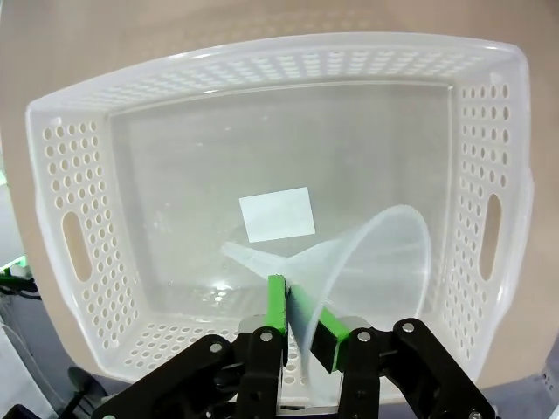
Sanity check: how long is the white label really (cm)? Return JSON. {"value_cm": 5.1}
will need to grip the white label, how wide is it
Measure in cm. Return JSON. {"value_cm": 3.6}
